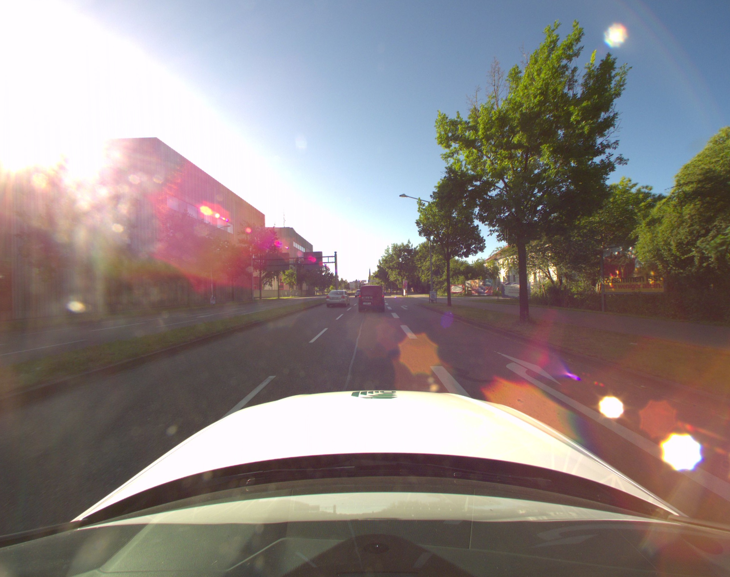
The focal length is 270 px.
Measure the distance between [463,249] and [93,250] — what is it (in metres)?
25.8

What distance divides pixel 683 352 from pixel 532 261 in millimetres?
17176

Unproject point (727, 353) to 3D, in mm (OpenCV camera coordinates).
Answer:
(6978, 1274, 5329)

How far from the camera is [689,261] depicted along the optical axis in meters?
10.9

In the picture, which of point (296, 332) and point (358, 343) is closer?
point (358, 343)

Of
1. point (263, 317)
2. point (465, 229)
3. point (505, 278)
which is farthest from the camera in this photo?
point (505, 278)

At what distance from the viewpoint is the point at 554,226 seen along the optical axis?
9.47m

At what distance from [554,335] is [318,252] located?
1688 inches

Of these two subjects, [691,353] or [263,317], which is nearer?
[691,353]

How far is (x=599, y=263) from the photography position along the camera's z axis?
17.0m

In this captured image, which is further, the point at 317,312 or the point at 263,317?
the point at 317,312

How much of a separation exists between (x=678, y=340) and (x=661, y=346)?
0.93m

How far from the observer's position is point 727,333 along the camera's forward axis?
695cm

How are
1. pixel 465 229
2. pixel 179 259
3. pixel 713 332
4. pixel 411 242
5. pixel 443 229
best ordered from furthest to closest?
1. pixel 411 242
2. pixel 179 259
3. pixel 443 229
4. pixel 465 229
5. pixel 713 332

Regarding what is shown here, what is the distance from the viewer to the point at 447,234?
18733 mm

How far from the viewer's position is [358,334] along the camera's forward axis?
941 centimetres

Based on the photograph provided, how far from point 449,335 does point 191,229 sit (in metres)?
31.2

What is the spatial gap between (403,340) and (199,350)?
5506 mm

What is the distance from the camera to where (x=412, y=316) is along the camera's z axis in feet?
48.5

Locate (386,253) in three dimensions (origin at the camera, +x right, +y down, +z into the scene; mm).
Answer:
(2926, -6016, 49193)

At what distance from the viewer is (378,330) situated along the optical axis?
10.3 metres

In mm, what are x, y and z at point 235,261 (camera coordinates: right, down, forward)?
(-19617, -3619, 39749)

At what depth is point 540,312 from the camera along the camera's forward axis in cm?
1399
